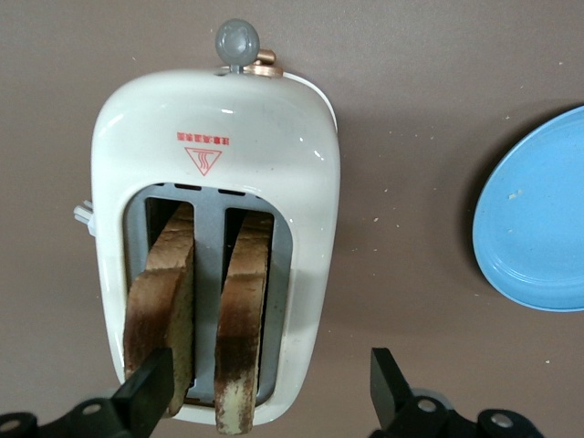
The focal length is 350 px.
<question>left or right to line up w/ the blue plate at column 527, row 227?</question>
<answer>right</answer>
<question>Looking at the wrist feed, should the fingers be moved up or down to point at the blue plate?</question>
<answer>up</answer>
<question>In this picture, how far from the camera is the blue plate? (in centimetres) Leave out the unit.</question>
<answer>32.8</answer>
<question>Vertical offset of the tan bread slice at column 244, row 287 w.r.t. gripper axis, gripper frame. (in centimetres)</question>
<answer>3.3 up</answer>
